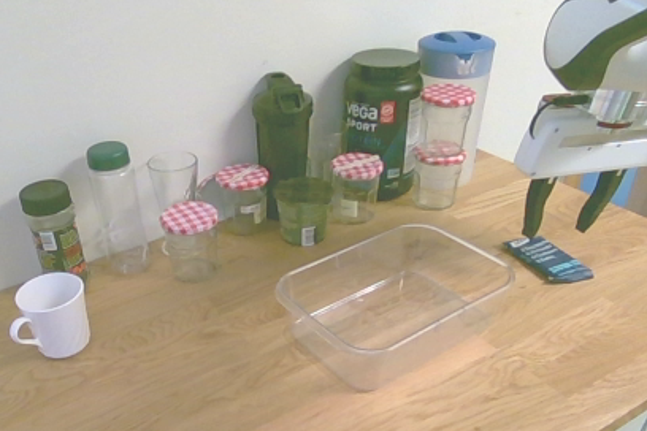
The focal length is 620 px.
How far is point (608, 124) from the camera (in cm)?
72.0
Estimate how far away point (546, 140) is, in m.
0.72
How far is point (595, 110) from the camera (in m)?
0.71
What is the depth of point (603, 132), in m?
0.74
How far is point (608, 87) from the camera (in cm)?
61.0
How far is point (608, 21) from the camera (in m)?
0.55
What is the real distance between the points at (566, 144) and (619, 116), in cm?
5.8
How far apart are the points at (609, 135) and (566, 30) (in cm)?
21.0
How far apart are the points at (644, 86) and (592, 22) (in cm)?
9.3
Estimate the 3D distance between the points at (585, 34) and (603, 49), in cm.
2.5
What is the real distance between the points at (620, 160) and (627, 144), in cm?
2.1
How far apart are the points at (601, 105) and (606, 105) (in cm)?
0.5
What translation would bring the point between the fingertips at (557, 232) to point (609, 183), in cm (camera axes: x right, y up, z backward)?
4.4, 5.8, 4.5
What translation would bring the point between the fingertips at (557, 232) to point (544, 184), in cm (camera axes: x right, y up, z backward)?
-5.4, 5.0, 7.4
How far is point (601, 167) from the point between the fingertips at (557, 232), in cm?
10.5
